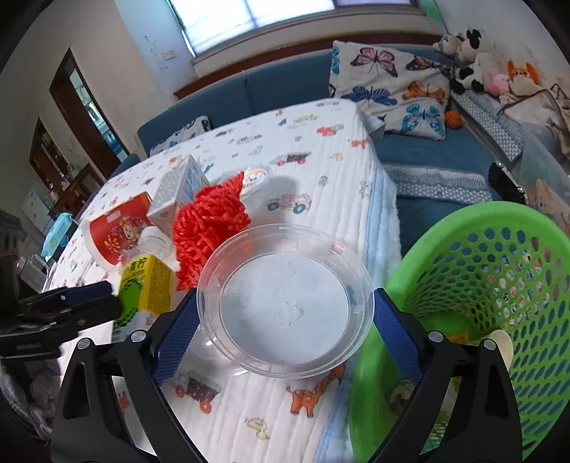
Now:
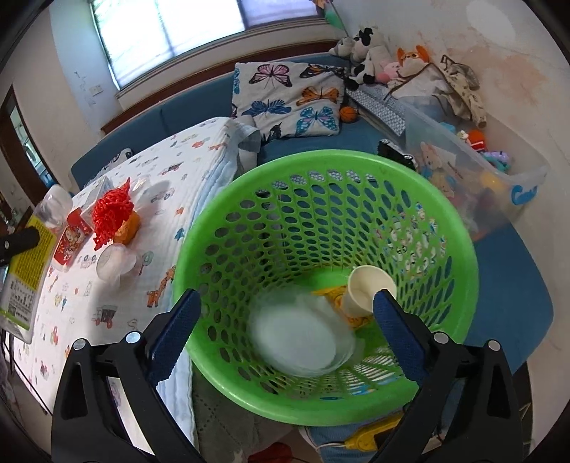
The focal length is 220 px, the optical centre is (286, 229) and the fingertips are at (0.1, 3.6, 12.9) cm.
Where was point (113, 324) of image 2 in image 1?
[213, 410]
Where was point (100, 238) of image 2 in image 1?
[191, 275]
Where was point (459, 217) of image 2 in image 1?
out of view
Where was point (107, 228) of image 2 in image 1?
[203, 262]
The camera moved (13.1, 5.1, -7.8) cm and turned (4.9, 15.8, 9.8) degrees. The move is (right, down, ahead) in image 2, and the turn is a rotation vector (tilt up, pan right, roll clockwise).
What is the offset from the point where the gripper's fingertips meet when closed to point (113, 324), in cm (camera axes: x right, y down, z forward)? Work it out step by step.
In image 1: (213, 410)
Lens distortion: too large to triangulate
Depth by eye: about 16.6 cm
Right of the camera: about -18.8 cm
Down from the camera: about 10.3 cm
From the fingertips = (right, down, depth) - fingertips = (-18.8, 10.3, 16.6) - (0.1, 3.6, 12.9) = (-18.9, 6.7, 3.7) cm
Between the fingers? no
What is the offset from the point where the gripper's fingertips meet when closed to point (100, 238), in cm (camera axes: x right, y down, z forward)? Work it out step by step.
In image 1: (191, 275)
Lens distortion: large, but it has little effect on this depth
With the camera's turn undone = (191, 275) rotated by (-4.9, -15.8, -9.8) degrees = (117, 330)
Shift in y = 330 - 238 = 92 px
Pixels from centre = 330 - 229 = 101 px
Depth = (focal length * move down - pixels from centre * move ahead) / shift = (220 * 5.1 - 101 * (-7.8)) / 92 = (1122 - (-787.8)) / 92 = 1909.8 / 92 = 20.8 cm
Right of the camera: about -24.0 cm
Down from the camera: about 1.2 cm
From the fingertips = (right, down, depth) - fingertips = (-24.0, 1.2, 20.8) - (0.1, 3.6, 12.9) = (-24.1, -2.4, 7.9) cm
Between the fingers? no
